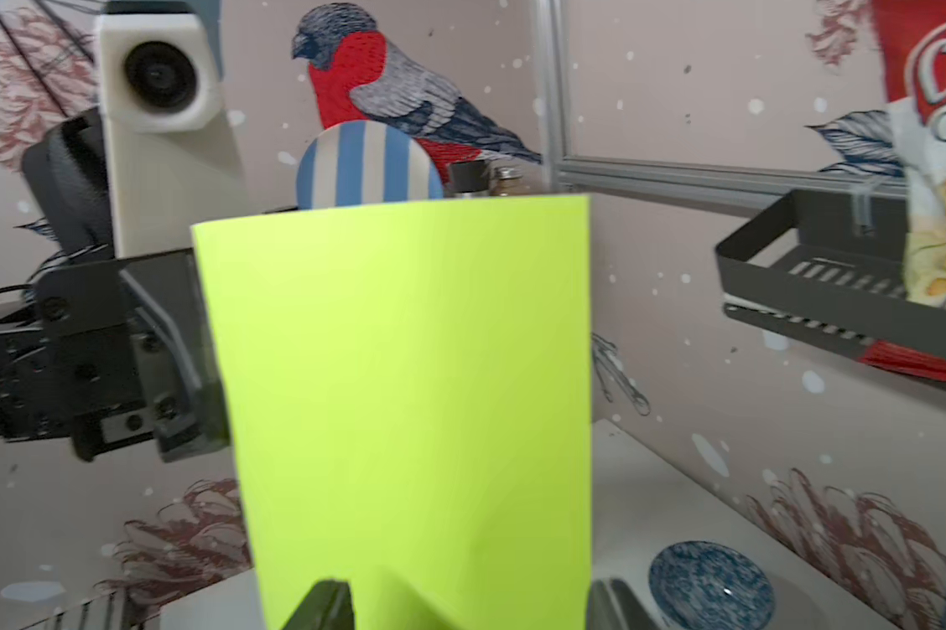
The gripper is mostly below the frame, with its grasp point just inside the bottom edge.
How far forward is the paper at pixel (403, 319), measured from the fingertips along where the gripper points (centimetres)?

1.7 centimetres

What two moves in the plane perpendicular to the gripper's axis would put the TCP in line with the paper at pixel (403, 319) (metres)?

left 0.011 metres / up 0.042 metres

